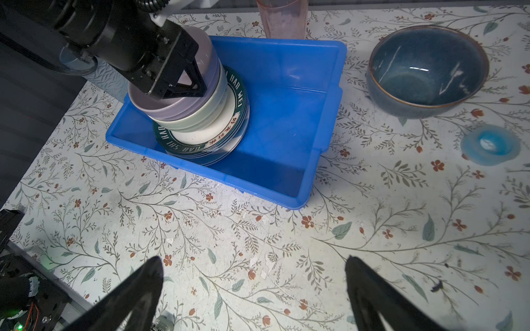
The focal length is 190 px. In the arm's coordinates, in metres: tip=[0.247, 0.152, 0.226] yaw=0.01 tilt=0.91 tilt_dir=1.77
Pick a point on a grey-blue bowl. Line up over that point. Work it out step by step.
Grey-blue bowl: pixel (429, 64)
Where the gripper would land: (286, 254)
Offset right in the image ≈ 0.257 m
Offset up in the image ≈ 0.263 m
Image right, in the arm's axes = (cos(yaw), sin(yaw)) = (cos(0.01), sin(0.01)) = (1.000, 0.010)
Image up, in the arm's axes = (-sin(yaw), cos(yaw)) = (-0.010, 1.000)
Move = offset right × image right + offset up × image up = 0.257 × (1.000, 0.010) + 0.263 × (-0.010, 1.000) = (0.254, 0.266) m
Target = tip + move = (0.247, 0.152) + (0.254, 0.266) = (0.501, 0.418) m
Length of the move = √(0.254² + 0.266²) = 0.368 m
Lined up before the move (within 0.02 m)? 0.368 ≥ 0.02, so no
